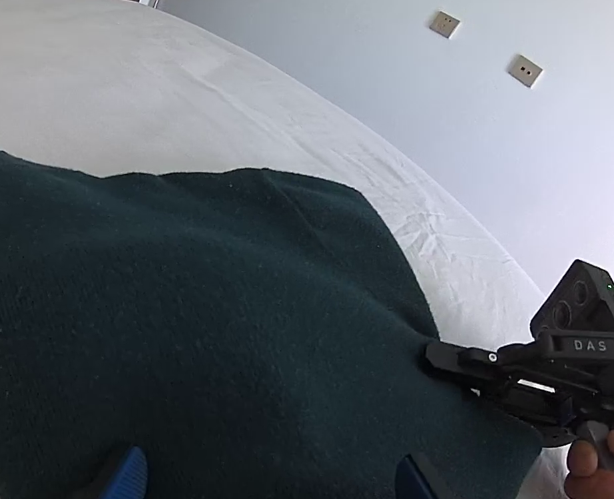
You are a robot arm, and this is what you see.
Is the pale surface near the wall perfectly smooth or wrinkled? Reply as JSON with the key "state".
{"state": "wrinkled"}

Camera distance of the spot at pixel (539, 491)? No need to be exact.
9 in

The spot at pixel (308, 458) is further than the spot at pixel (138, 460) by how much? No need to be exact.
1 in

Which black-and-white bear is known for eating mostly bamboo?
The giant panda eats mostly bamboo.

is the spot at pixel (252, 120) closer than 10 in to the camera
no

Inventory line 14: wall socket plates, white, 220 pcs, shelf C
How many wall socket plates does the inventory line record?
The inventory line records 220 pcs of wall socket plates.

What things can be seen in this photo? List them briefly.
Dark green fabric, white sheet, black gripper, wall sockets, fingers

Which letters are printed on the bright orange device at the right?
It's black, not orange; it reads DAS.

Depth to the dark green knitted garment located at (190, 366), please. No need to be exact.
5 in

